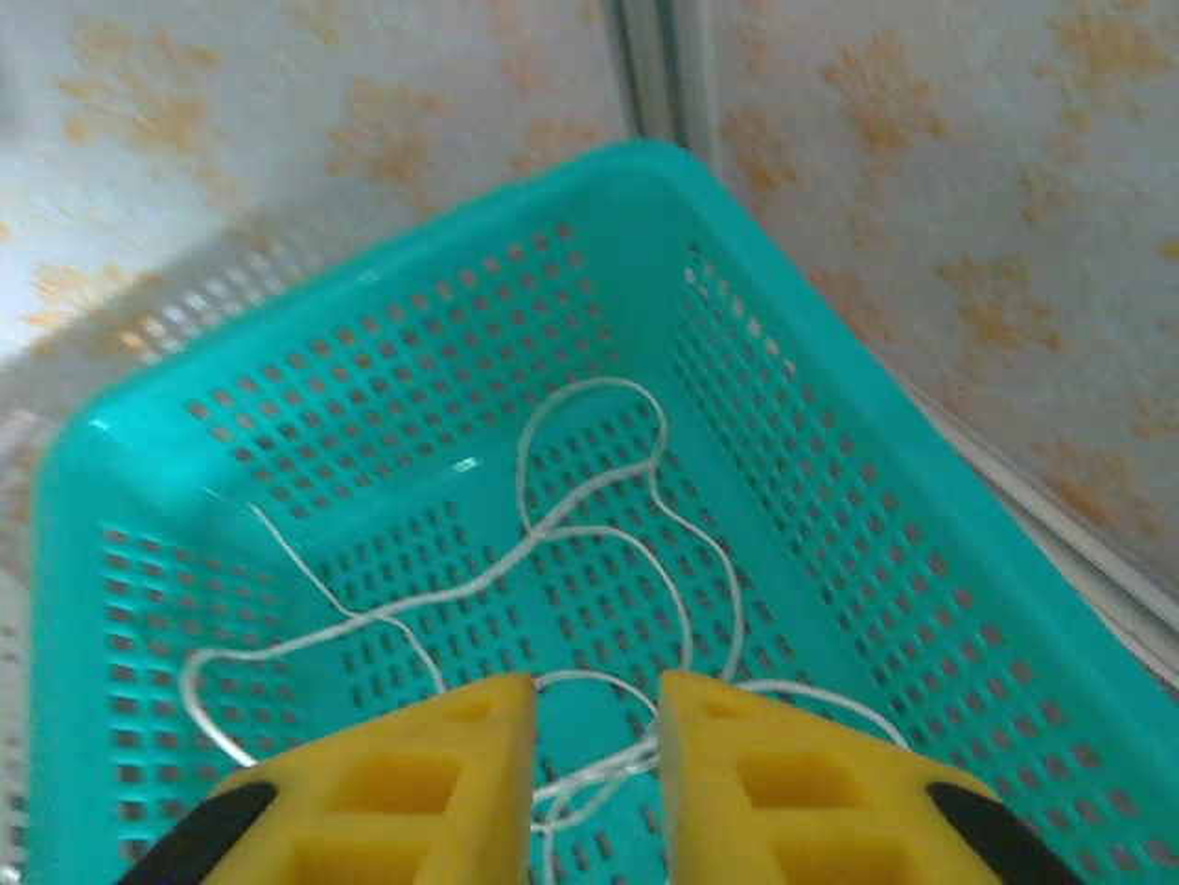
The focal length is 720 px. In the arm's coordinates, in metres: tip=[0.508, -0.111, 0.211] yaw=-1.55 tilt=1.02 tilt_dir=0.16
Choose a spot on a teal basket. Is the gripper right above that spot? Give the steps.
Teal basket: pixel (361, 406)
Spot straight below the gripper: (723, 812)
Offset right in the image ≈ -0.132 m
Offset up in the image ≈ 0.151 m
Image right, in the arm's axes = (cos(yaw), sin(yaw)) = (cos(-1.55), sin(-1.55)) = (0.021, -1.000)
Image up, in the arm's axes = (-sin(yaw), cos(yaw)) = (1.000, 0.021)
Move = offset right × image right + offset up × image up = -0.132 × (0.021, -1.000) + 0.151 × (1.000, 0.021) = (0.148, 0.135) m
New position = tip + move = (0.508, -0.111) + (0.148, 0.135) = (0.656, 0.024) m
Length of the move = √(0.148² + 0.135²) = 0.200 m
Lined up (within 0.02 m)? 0.200 ≥ 0.02, so no
